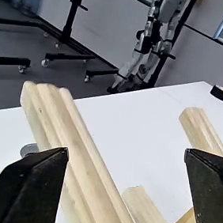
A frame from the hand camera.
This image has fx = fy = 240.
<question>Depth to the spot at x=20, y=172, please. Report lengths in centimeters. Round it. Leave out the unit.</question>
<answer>7</answer>
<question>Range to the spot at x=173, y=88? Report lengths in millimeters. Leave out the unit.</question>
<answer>1042</answer>
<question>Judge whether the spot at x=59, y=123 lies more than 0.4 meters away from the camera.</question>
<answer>No.</answer>
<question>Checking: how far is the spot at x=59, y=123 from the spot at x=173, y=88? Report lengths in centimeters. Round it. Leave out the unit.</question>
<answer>92</answer>
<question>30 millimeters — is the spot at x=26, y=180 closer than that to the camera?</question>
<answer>No.</answer>
